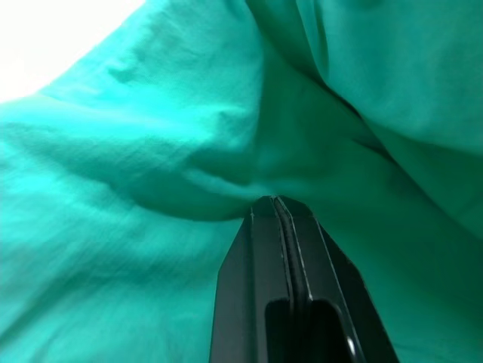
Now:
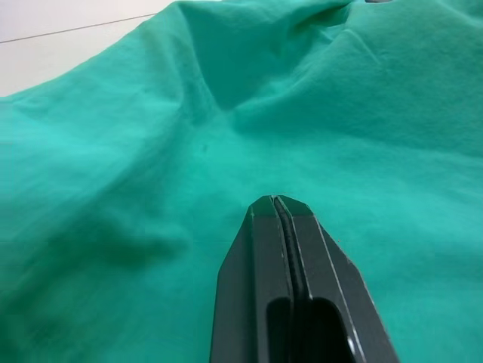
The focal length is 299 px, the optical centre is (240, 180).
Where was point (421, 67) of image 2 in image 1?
out of view
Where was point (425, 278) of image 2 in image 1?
out of view
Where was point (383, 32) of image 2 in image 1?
out of view
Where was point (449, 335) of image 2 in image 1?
out of view
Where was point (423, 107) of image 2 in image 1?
out of view
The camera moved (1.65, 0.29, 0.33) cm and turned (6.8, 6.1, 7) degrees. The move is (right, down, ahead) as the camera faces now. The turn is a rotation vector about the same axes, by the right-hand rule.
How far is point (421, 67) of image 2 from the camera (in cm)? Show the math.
Same point in image 1: out of view, so can't triangulate
Estimated depth ≈ 11.7 cm
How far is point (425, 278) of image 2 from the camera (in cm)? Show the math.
Same point in image 1: out of view, so can't triangulate
Estimated depth ≈ 8.6 cm
